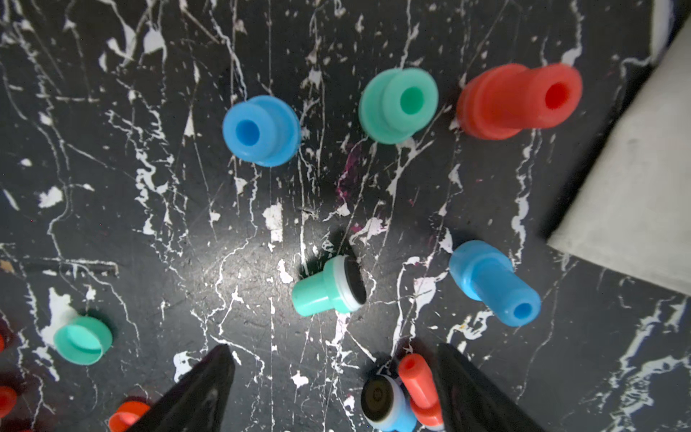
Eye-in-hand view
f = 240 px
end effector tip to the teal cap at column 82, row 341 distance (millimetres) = 161
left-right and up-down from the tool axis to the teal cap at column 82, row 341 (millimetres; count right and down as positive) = -153, 38
